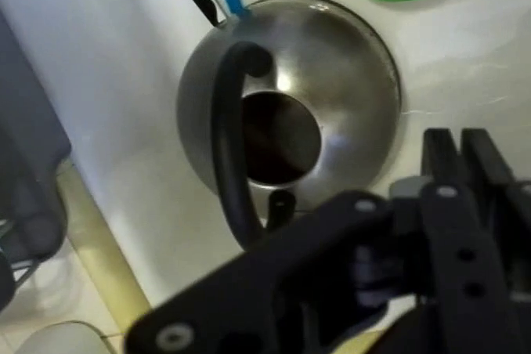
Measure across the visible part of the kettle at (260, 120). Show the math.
Physical size ~ 18.3 cm
Endpoints: (188, 157), (389, 55)
Size in pixels = sqrt((389 - 188)**2 + (157 - 55)**2) = 225 px
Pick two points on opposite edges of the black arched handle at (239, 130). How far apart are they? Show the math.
Physical size ~ 12.0 cm
Endpoints: (234, 235), (244, 41)
Size in pixels = sqrt((244 - 234)**2 + (235 - 41)**2) = 194 px
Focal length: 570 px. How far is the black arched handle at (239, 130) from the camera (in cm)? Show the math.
Depth = focal length * physical size / size in pixels = 570 * 12.0 / 194 = 35.3 cm
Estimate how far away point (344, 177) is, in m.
0.440
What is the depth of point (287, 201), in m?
0.428
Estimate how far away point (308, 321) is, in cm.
10.7
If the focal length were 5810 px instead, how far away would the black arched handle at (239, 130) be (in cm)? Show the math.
Depth = focal length * physical size / size in pixels = 5810 * 12.0 / 194 = 359.4 cm
